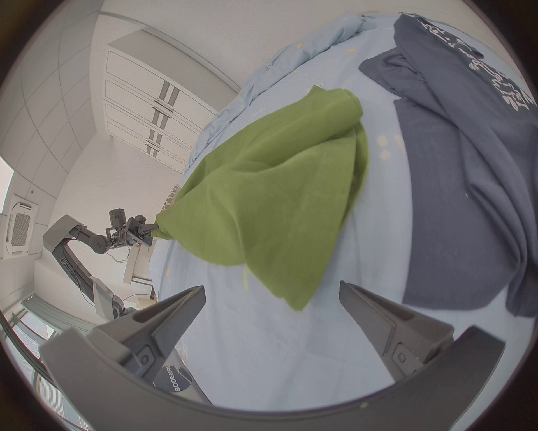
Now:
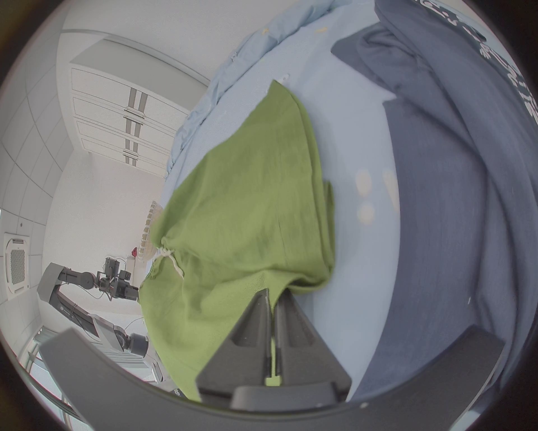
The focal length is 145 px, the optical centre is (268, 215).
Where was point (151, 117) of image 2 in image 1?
[179, 112]
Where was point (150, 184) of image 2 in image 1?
[167, 177]
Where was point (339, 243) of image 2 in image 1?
[369, 173]
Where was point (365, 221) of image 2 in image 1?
[385, 160]
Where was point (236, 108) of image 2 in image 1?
[273, 106]
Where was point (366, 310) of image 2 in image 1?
[397, 212]
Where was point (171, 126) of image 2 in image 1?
[197, 124]
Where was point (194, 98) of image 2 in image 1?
[222, 100]
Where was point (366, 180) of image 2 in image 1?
[383, 140]
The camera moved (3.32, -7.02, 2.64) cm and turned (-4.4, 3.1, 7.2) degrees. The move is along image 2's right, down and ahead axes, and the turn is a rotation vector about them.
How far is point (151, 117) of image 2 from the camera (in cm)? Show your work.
Same point in image 1: (179, 112)
Lens distortion: too large to triangulate
Estimated depth ≈ 100.5 cm
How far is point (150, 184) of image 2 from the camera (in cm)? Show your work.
Same point in image 1: (167, 177)
Lens distortion: too large to triangulate
Estimated depth ≈ 207.1 cm
